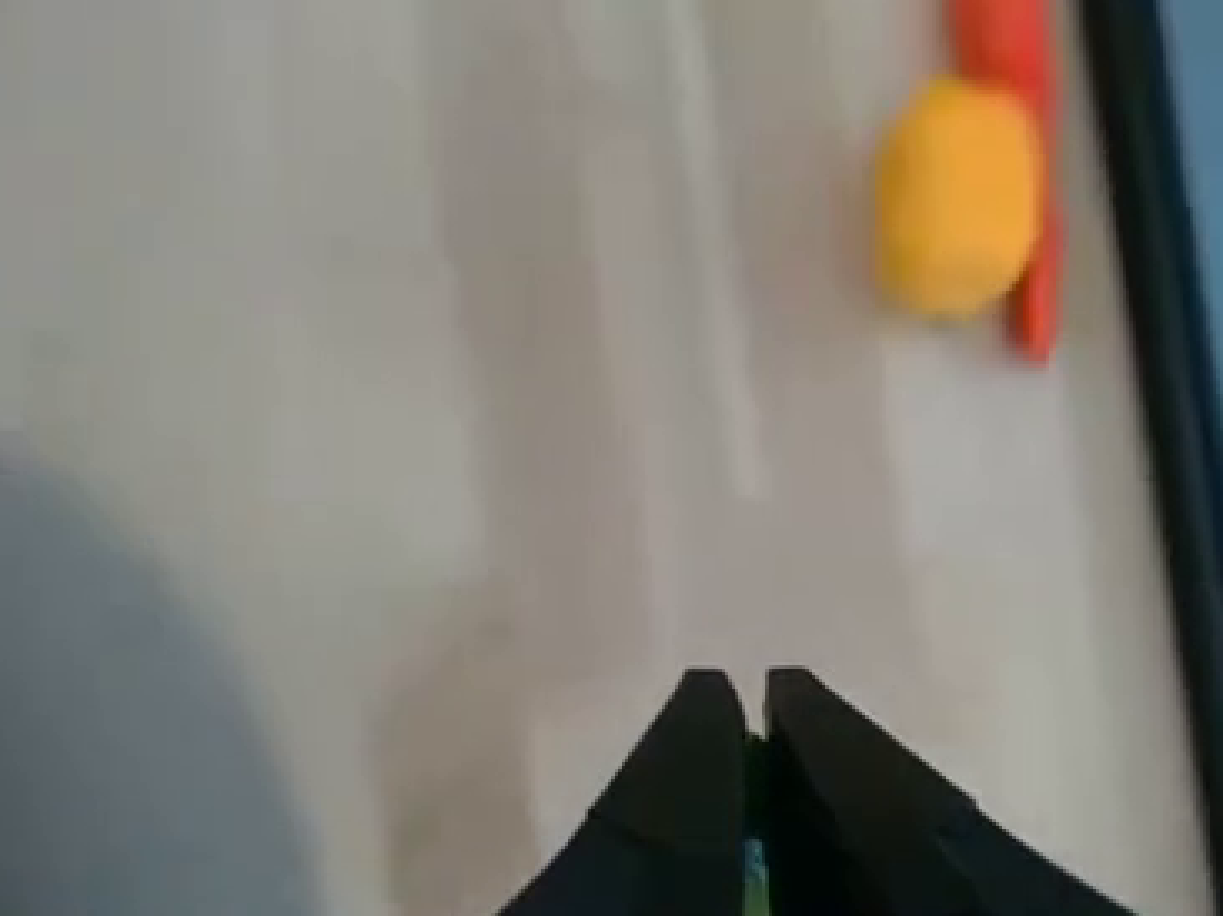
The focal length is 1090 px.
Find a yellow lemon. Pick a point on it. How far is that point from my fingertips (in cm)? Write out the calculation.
Where the fingertips would meet: at (722, 722), depth ≈ 10.9 cm
Yellow lemon: at (960, 168), depth ≈ 34.0 cm
Forward = object depth − fingertip depth = 34.0 − 10.9 = 23.1 cm
Right of the fingertips ≈ 9.8 cm
Down from the fingertips ≈ -13.5 cm
Straight-line distance = √(forward² + right² + down²) = √(23.1² + 9.8² + (-13.5)²) = 28.5 cm
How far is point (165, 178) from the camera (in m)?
0.325
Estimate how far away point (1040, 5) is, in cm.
36.2
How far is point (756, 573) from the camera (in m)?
0.364
